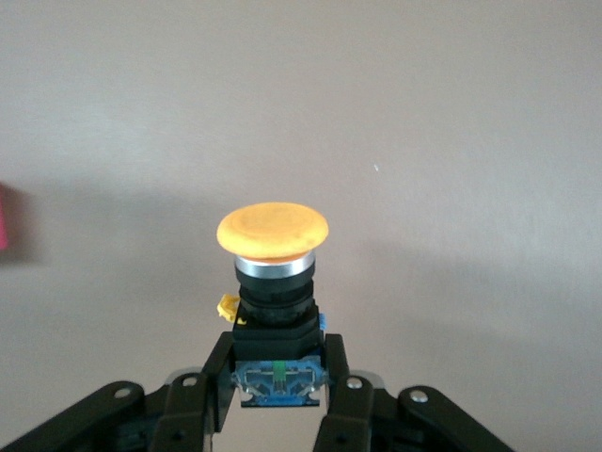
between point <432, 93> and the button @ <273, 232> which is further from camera Point <432, 93>.
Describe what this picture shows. A black gripper holds a push-button with a yellow-orange mushroom cap and a blue base over a plain grey surface, with a bit of something pink at the left edge.
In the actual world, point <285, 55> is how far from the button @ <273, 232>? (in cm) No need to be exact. About 22 centimeters.
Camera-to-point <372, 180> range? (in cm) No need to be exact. About 29 centimeters.
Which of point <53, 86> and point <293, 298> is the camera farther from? Point <53, 86>.
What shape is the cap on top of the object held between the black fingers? It is a round, gently domed disc, like a mushroom cap.
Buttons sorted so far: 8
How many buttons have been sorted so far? 8 buttons
